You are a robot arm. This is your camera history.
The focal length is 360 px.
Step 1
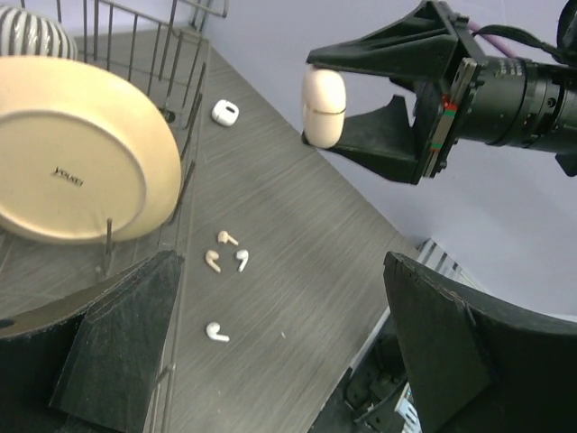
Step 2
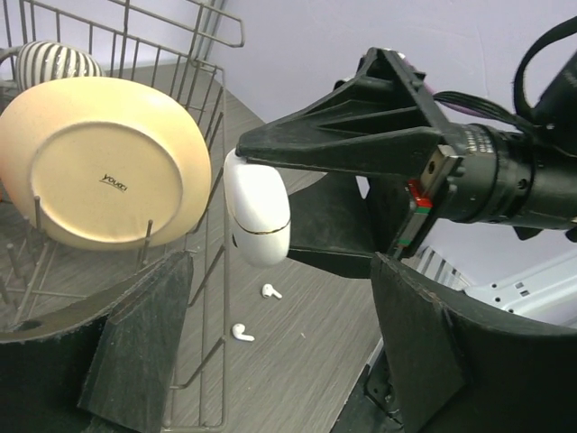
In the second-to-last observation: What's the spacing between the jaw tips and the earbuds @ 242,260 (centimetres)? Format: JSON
{"result_cm": 36.5}
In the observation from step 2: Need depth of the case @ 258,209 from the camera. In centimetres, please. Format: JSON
{"result_cm": 13.4}
